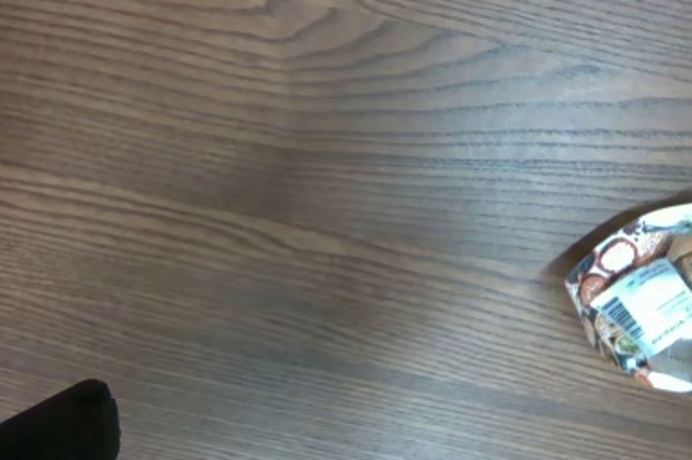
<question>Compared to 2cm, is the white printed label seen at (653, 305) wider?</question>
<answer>yes</answer>
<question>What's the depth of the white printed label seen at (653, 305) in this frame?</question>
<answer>approximately 31.1cm</answer>
